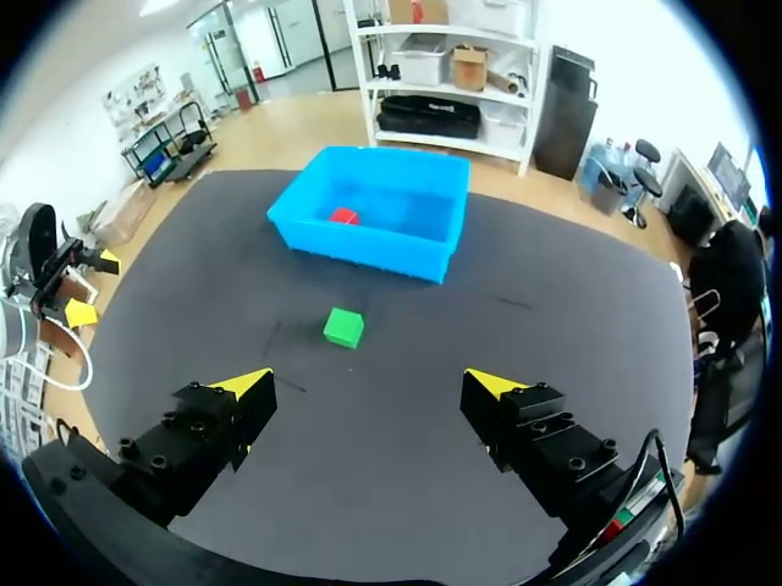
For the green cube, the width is 3.7 cm.
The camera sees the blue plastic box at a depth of 38.4 cm.
